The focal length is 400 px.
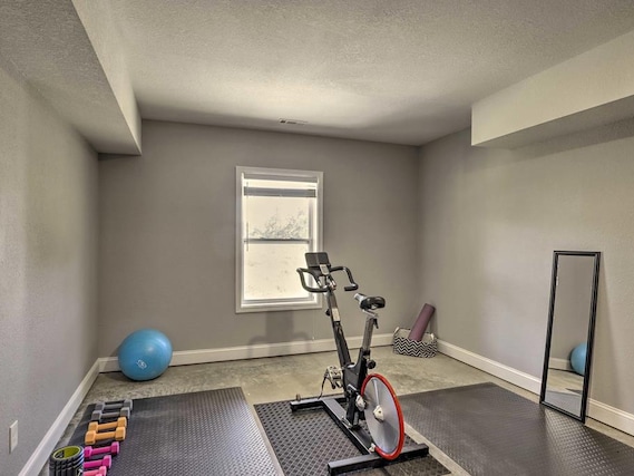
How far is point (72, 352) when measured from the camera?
3.02 m

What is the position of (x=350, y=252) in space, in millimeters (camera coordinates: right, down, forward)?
(408, 178, 4881)

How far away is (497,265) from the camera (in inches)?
157

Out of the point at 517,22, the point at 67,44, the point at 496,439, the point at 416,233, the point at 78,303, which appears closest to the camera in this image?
the point at 67,44

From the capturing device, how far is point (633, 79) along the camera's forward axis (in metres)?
2.33

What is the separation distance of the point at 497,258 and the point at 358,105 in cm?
204

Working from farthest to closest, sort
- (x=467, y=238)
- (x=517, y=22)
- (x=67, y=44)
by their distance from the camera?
(x=467, y=238)
(x=517, y=22)
(x=67, y=44)

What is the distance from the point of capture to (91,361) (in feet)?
12.1

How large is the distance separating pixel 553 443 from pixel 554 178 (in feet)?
6.77

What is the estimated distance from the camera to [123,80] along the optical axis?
2.69 metres

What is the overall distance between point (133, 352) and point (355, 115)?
3076mm

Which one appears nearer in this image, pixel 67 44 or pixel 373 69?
pixel 67 44

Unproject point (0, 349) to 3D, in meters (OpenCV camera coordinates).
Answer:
(-1.46, 0.51, 1.82)

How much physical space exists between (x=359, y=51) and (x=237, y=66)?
2.86ft

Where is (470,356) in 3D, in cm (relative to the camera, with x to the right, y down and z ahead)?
(164, 126, 428)

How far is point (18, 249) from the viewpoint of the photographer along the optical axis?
6.65ft

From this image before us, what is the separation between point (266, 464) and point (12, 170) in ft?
6.91

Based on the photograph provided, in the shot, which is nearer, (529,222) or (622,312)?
(622,312)

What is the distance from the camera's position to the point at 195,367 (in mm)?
4113

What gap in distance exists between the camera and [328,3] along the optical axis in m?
2.09

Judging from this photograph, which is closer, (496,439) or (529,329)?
(496,439)

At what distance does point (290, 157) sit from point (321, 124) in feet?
1.88

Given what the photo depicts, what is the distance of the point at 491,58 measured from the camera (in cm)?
271
